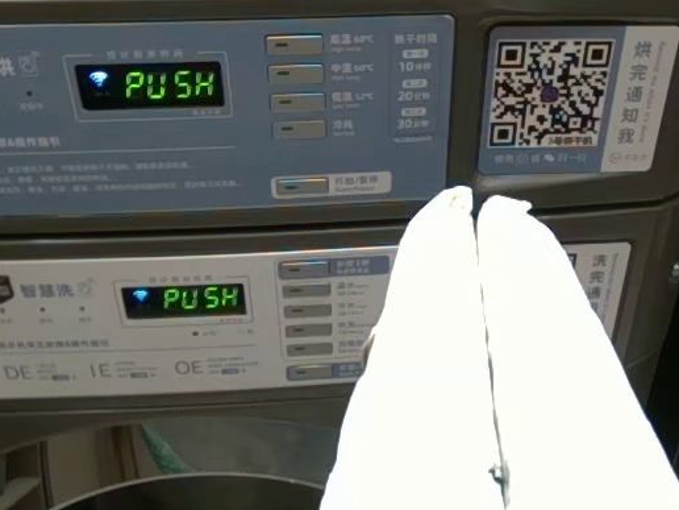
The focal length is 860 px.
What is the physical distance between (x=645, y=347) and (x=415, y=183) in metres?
0.224

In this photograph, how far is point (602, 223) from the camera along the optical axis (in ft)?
1.657

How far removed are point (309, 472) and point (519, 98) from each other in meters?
0.316

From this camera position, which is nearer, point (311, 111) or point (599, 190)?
point (311, 111)

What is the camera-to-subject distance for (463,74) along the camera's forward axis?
44.1 cm

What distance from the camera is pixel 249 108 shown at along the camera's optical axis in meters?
0.441

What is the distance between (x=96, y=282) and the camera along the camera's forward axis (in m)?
0.503

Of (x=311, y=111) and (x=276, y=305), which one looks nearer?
(x=311, y=111)

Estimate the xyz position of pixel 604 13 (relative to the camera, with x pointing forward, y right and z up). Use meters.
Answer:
(0.428, 0.132, 0.120)

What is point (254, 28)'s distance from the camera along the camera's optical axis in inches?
16.45

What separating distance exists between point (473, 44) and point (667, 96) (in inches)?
4.55

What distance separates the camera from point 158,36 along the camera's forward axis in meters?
0.419

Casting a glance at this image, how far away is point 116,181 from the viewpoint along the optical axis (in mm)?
462

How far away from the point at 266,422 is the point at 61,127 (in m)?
0.240

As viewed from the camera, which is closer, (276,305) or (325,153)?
(325,153)

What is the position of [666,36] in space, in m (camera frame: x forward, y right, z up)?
(0.440, 0.168, 0.112)

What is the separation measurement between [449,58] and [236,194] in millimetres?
133

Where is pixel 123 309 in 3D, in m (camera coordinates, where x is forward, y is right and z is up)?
(0.514, -0.126, -0.032)

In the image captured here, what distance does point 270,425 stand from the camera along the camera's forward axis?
0.584m

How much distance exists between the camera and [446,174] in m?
0.475

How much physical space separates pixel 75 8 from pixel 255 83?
88 mm
